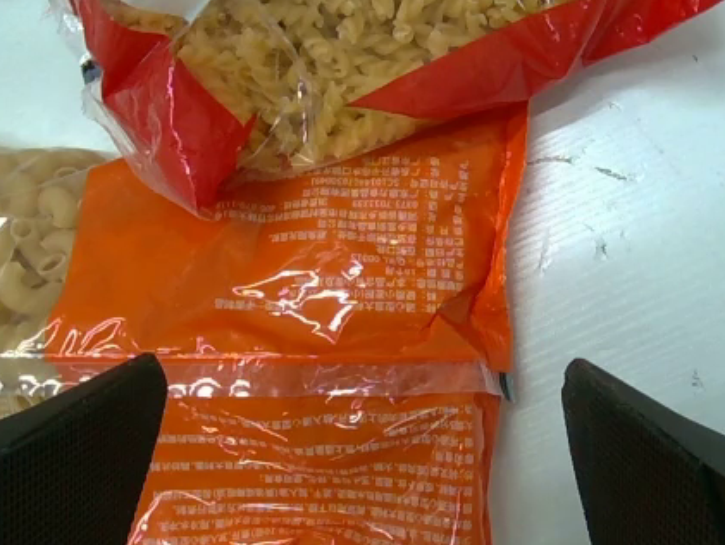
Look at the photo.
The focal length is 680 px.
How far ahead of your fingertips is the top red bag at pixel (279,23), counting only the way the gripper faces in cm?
About 11.3 cm along the axis.
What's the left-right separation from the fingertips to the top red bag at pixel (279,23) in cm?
2.8 cm to the left, approximately.
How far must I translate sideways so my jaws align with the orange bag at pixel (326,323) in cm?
That's 1.4 cm to the left.
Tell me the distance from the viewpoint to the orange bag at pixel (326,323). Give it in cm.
Close to 21.8 cm.
